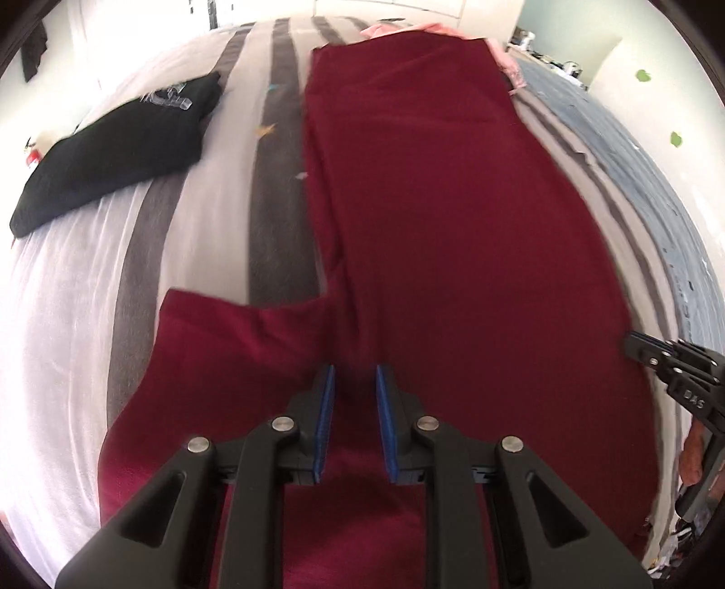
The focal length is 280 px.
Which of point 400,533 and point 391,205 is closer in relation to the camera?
point 400,533

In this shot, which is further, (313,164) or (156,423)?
(313,164)

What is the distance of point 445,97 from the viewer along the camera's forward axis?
178 mm

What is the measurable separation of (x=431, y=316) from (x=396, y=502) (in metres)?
0.085

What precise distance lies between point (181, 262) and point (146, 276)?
29mm

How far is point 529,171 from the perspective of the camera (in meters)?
0.156

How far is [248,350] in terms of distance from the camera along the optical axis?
0.375 ft

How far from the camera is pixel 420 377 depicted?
0.114 meters

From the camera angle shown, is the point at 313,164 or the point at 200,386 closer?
the point at 200,386

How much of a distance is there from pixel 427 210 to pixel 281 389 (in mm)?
115

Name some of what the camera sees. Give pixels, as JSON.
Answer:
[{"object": "bed", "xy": [218, 218]}]

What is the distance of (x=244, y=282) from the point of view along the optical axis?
137 mm

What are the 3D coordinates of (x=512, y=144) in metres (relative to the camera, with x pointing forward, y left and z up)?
(0.165, -0.121, 0.117)

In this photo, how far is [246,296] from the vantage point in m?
0.133

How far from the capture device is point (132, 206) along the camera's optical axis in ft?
0.529

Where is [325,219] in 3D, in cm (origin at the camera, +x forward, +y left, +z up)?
(14.0, 1.5, 4.0)

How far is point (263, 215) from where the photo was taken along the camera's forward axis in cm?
15.5

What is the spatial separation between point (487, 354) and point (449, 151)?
0.128m
